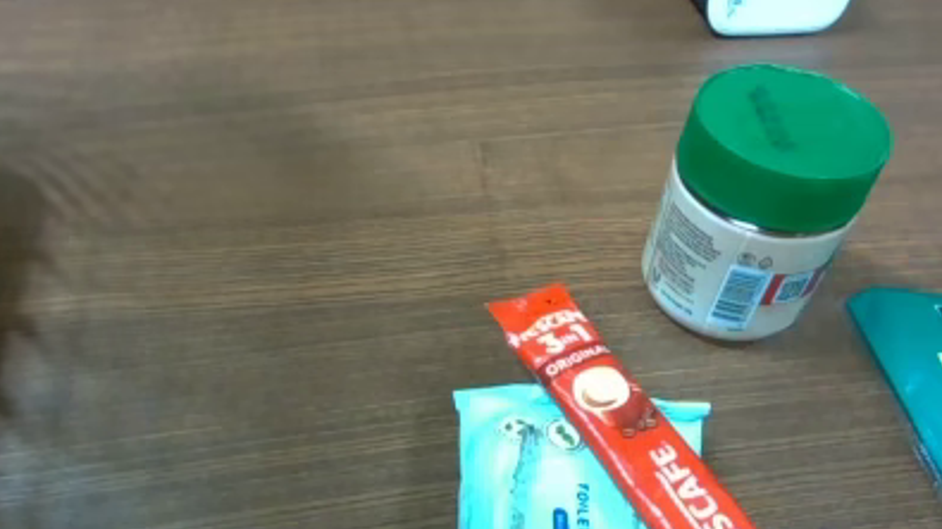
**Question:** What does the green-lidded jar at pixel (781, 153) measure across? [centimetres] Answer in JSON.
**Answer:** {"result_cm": 6.3}

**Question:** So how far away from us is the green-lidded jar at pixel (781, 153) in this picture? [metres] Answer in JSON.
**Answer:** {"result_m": 0.247}

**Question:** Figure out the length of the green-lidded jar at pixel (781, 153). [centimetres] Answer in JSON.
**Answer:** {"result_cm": 9.9}

